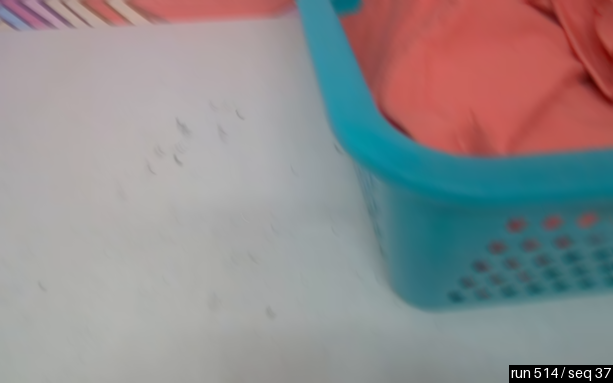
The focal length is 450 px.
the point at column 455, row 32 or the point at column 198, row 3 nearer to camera point at column 455, row 32
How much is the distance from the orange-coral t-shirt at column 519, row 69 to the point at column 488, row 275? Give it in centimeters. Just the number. 8
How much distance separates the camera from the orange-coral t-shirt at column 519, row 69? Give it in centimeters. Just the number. 19
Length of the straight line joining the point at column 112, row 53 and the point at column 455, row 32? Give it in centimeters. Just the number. 27
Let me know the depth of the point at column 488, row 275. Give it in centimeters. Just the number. 17
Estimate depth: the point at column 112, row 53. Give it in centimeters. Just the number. 35
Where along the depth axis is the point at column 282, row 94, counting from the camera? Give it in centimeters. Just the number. 31
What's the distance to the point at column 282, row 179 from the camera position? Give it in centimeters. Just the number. 25
